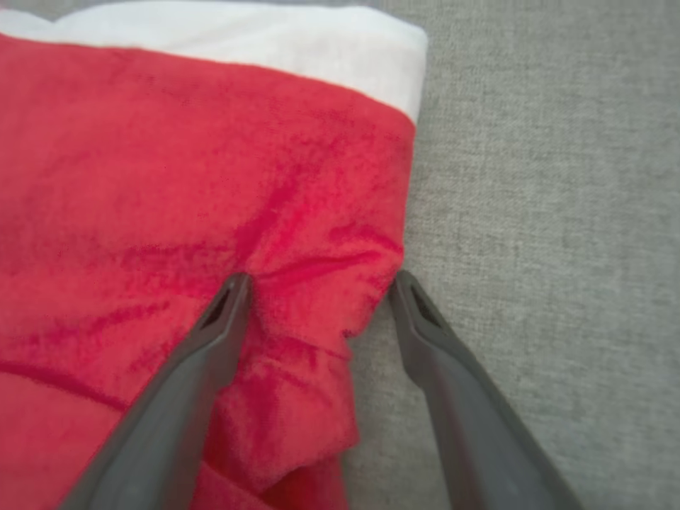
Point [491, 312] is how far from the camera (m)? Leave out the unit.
0.097
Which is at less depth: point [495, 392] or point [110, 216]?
point [495, 392]
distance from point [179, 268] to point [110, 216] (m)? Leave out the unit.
0.029
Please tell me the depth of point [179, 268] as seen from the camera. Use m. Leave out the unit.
0.102
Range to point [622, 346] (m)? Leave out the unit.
0.092
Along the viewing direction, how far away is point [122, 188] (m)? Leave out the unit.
0.105
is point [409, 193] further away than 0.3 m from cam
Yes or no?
no
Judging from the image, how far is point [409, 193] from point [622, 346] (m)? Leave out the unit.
0.067
